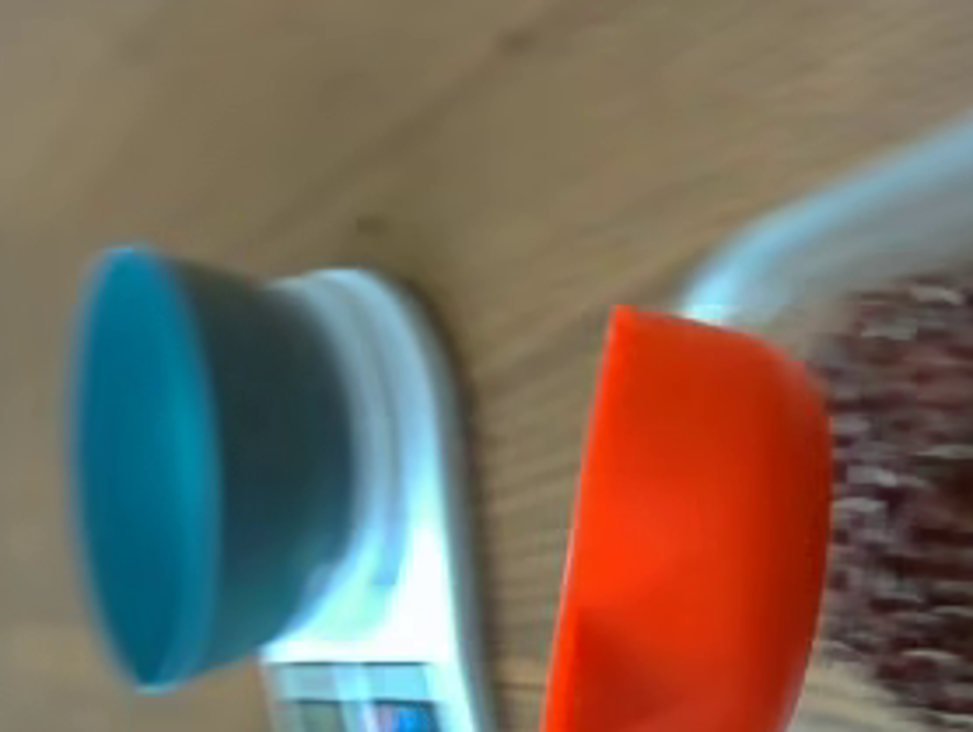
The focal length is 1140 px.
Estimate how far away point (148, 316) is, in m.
0.469
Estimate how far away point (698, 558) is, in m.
0.121
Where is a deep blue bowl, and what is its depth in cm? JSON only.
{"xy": [211, 471], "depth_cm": 35.8}
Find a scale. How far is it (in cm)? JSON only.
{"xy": [376, 674], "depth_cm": 45.1}
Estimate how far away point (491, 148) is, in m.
0.410
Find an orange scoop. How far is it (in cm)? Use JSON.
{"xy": [701, 502], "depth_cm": 12.2}
